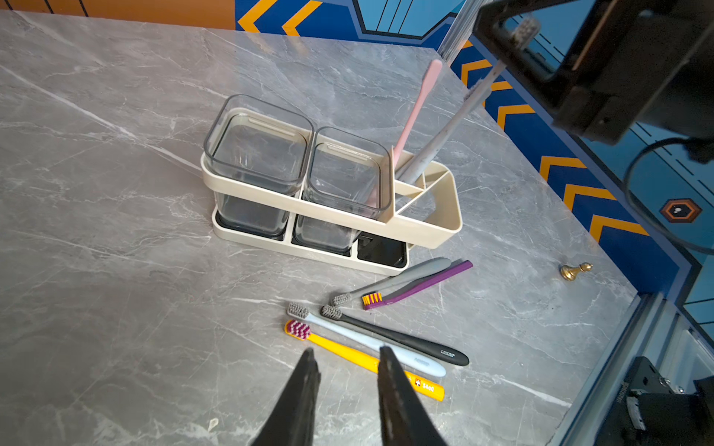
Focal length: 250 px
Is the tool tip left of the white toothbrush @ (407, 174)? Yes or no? yes
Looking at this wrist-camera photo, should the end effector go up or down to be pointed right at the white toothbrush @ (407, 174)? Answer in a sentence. Shift up, then it points at the white toothbrush @ (407, 174).
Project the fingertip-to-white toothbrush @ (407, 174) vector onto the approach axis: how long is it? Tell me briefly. Roughly 176 mm.
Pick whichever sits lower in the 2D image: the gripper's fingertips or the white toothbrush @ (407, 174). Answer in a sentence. The gripper's fingertips are lower in the 2D image.
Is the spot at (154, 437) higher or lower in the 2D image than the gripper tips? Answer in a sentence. The spot at (154, 437) is lower in the 2D image.
